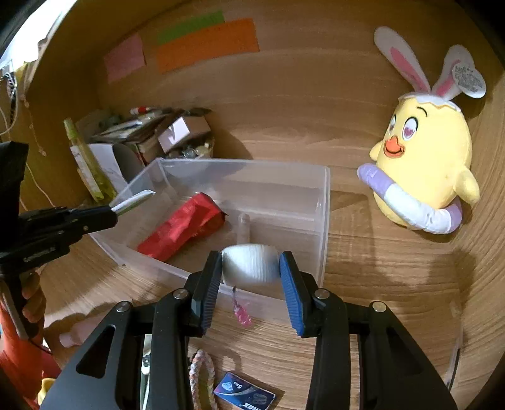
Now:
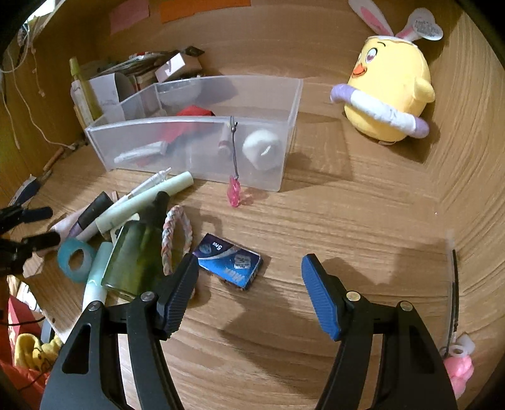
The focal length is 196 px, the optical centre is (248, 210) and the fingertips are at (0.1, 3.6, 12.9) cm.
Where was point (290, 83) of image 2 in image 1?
[315, 172]
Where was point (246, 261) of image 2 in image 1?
[263, 399]
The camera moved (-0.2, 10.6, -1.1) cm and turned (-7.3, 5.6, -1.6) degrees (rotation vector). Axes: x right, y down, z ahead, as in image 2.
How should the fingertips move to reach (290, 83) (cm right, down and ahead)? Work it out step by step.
Same point in image 1: (315, 172)
Lens distortion: too large to triangulate
Depth by eye ≈ 22.5 cm
Right of the camera ≈ 5.7 cm
Down from the camera ≈ -17.5 cm
Offset = (right, down, depth) − fingertips = (5.7, -17.5, 22.5) − (0.1, 3.6, 12.9) = (5.6, -21.1, 9.6) cm
Between the fingers? no
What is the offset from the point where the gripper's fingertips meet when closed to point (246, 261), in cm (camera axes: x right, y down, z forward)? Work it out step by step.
Same point in image 1: (263, 399)
Lens distortion: too large to triangulate
Depth by eye ≈ 13.4 cm
Right of the camera = (x − centre x) × depth ÷ focal length = (246 − 248) × 13.4 ÷ 196 = -0.1 cm
Down from the camera = (y − centre y) × depth ÷ focal length = (261 − 210) × 13.4 ÷ 196 = 3.5 cm
Offset = (right, down, depth) − fingertips = (-0.1, 3.5, 13.4) − (0.1, 3.6, 12.9) = (-0.2, -0.1, 0.5) cm
Between the fingers? yes
